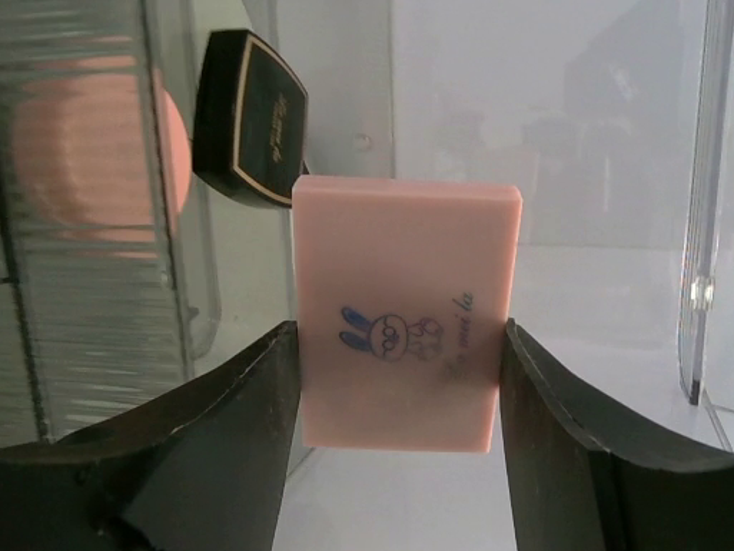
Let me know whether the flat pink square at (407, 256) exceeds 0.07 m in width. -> no
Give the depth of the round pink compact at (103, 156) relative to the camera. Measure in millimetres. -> around 145 mm
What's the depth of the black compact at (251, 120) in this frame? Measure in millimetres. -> around 235 mm
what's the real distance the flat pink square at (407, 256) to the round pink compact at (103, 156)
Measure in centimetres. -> around 8.5 cm
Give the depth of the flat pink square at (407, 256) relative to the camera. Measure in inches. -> around 5.2 in
